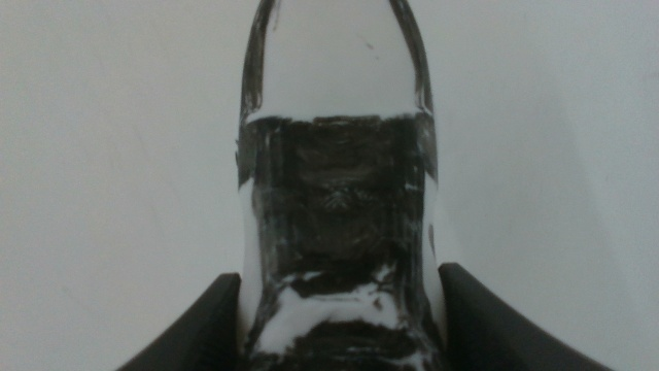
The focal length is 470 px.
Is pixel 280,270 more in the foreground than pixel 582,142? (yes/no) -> yes
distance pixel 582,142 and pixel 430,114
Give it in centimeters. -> 10.2cm
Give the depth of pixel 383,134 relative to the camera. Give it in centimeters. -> 9.5cm
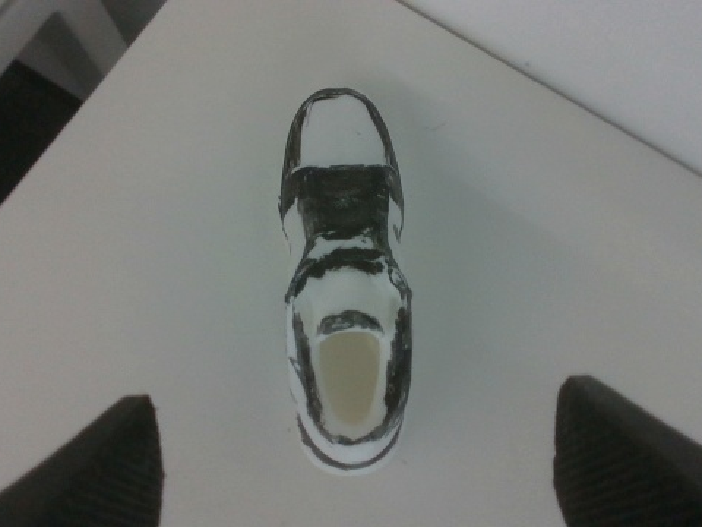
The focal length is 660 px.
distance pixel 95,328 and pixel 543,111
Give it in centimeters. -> 24.8cm
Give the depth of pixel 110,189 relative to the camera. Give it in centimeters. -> 32.6cm
